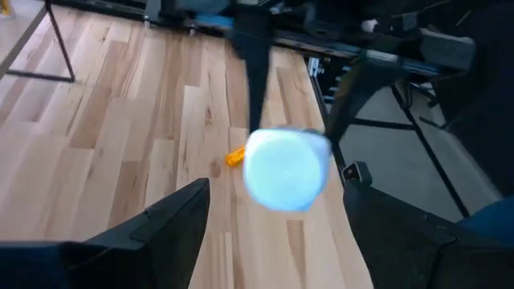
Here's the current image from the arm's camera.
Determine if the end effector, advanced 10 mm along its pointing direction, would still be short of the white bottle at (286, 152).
Yes.

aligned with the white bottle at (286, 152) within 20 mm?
Yes.

